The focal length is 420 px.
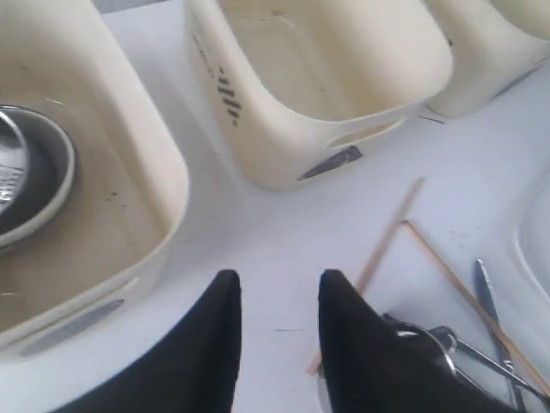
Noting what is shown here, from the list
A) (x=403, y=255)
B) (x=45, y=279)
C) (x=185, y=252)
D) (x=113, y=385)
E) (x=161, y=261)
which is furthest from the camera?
(x=403, y=255)

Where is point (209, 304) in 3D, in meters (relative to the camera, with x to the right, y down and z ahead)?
(-0.015, 0.026, 0.095)

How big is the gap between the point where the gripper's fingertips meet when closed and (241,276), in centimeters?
27.4

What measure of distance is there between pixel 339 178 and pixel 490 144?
21.9cm

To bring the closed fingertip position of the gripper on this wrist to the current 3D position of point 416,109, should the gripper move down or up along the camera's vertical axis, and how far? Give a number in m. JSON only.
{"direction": "up", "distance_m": 0.095}

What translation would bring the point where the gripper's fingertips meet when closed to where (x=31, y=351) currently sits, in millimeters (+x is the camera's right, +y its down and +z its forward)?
(-162, 76, 163)

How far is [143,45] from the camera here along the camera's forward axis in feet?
1.56

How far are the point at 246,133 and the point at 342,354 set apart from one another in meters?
0.30

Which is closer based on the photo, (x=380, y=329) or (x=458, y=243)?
(x=380, y=329)

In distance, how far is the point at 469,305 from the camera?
42.5 centimetres

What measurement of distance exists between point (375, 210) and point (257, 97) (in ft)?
0.66

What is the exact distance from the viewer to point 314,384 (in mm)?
360

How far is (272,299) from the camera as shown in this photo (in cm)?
38.4

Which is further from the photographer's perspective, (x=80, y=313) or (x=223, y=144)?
(x=223, y=144)

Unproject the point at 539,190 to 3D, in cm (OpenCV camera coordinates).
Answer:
(31.9, 0.4, 51.4)

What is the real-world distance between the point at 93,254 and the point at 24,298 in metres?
0.06

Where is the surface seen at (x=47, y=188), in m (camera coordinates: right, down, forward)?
(-0.181, 0.001, 0.341)

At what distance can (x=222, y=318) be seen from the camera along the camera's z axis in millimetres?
89

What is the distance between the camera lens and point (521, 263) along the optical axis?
0.46 metres

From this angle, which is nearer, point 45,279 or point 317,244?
point 45,279

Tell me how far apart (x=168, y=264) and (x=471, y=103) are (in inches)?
15.44

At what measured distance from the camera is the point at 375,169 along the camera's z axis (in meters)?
0.48

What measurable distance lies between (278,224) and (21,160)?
22.5 cm

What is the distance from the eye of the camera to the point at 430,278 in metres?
0.43

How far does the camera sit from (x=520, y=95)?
59.4 centimetres

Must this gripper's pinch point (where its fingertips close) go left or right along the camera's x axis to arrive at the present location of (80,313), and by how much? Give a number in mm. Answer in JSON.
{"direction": "left", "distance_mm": 112}

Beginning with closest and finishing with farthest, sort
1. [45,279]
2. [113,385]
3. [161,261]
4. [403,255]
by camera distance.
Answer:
[113,385] < [161,261] < [45,279] < [403,255]
